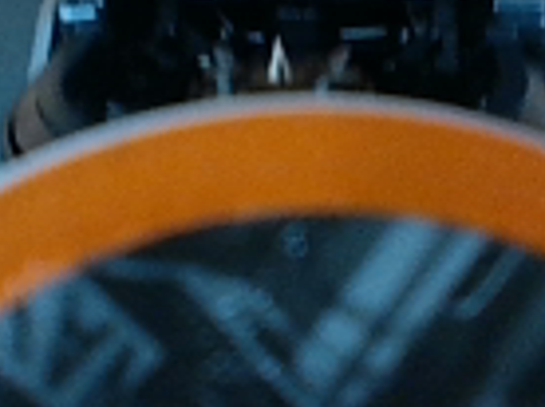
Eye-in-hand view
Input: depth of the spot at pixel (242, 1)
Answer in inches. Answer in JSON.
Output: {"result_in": 11}
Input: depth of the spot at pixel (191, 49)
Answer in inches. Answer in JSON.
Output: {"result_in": 11}
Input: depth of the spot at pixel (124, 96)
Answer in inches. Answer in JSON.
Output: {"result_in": 11}
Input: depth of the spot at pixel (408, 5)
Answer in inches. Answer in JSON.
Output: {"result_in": 11}
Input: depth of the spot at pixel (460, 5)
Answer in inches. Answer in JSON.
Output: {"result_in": 11}
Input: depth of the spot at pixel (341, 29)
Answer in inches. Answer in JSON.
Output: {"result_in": 11}
